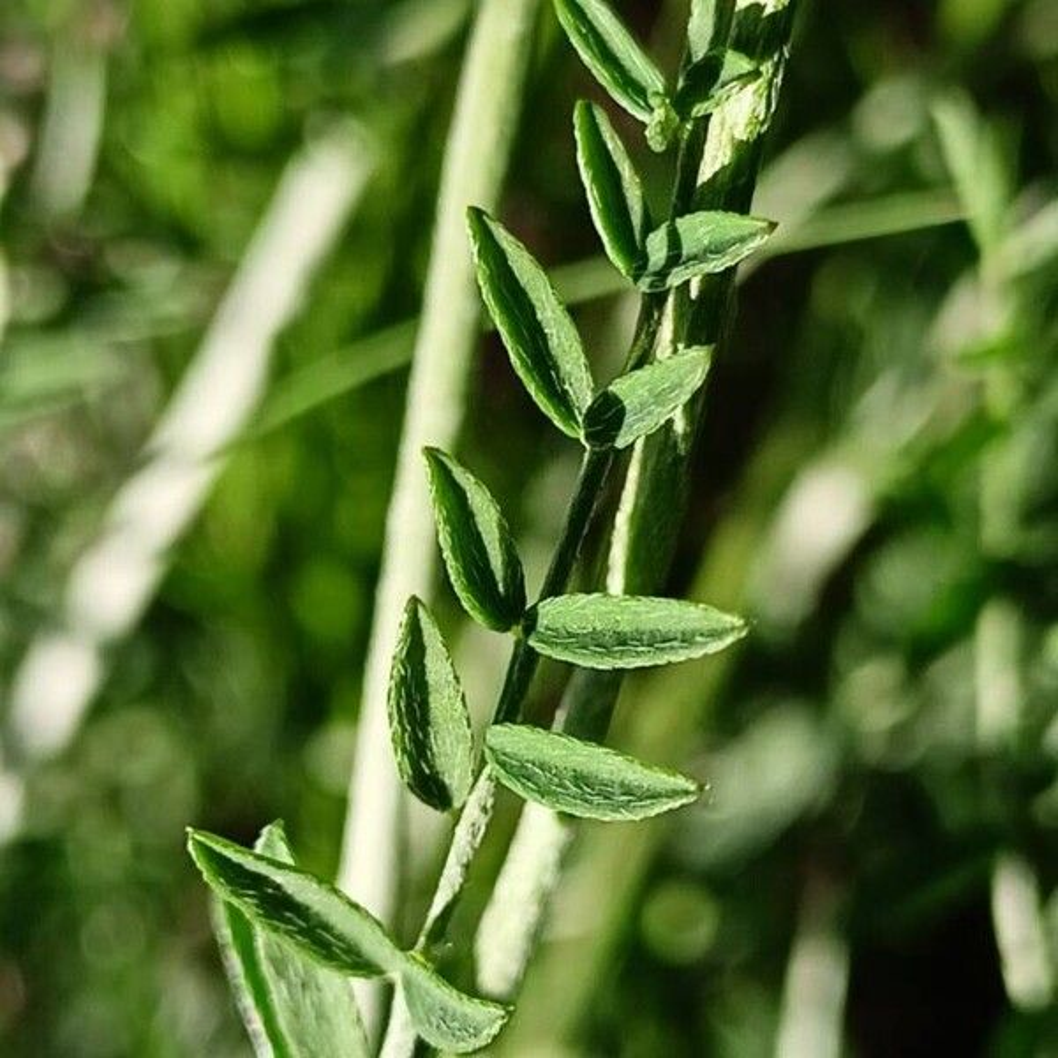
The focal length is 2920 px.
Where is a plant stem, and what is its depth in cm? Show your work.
Location: (503, 713)
Opposite edges: (387, 1057), (646, 316)
Apparent size = √((646 - 387)² + (1057 - 316)²) = 785 px
Real size ≈ 4.1 cm
Depth = focal length × real size / apparent size = 2920 × 4.1 / 785 = 15.3 cm
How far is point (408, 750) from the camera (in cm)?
15.1
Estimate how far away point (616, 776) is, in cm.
14.7
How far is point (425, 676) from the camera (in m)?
0.15
